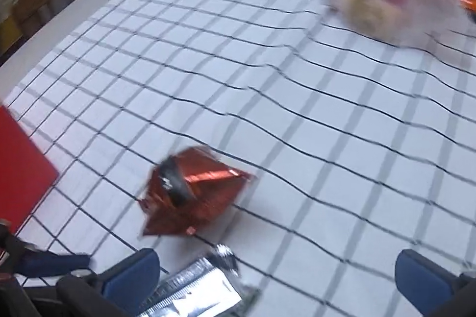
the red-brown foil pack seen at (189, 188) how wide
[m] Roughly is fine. Best guess: 0.06 m.
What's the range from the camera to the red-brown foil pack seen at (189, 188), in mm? About 238 mm from the camera.
